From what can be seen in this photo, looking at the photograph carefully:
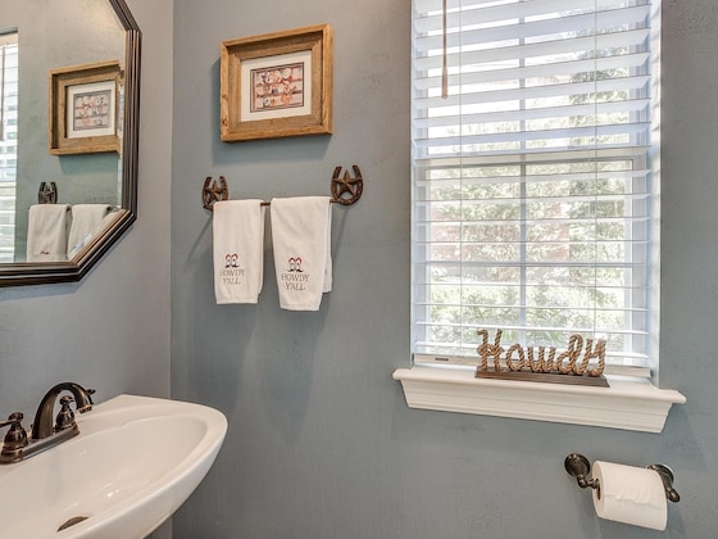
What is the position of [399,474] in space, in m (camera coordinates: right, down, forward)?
(0.12, 0.60, 1.11)

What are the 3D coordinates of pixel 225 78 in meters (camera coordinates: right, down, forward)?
(-0.42, -0.60, 1.21)

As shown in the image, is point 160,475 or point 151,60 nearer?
point 160,475

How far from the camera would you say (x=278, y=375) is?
1212mm

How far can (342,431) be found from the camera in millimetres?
1157

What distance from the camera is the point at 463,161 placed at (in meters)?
1.11

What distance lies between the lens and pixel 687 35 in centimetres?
90

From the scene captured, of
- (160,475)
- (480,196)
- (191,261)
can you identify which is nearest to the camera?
(160,475)

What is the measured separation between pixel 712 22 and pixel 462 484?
52.7 inches

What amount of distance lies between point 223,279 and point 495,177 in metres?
0.85

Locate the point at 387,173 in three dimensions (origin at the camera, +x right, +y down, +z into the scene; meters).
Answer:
(0.09, -0.28, 1.10)

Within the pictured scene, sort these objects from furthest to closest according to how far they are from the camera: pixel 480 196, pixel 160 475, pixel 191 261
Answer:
pixel 191 261, pixel 480 196, pixel 160 475

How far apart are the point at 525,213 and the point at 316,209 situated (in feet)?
1.95

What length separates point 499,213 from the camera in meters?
1.08

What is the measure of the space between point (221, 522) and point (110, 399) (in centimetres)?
55

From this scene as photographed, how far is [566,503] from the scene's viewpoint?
988 mm

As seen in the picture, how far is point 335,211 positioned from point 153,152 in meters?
0.63

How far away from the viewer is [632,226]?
1.00m

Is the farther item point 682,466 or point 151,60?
point 151,60

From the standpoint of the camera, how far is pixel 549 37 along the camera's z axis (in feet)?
3.47

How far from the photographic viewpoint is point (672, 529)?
92cm

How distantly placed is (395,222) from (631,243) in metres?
0.64

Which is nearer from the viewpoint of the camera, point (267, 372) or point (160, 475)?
point (160, 475)
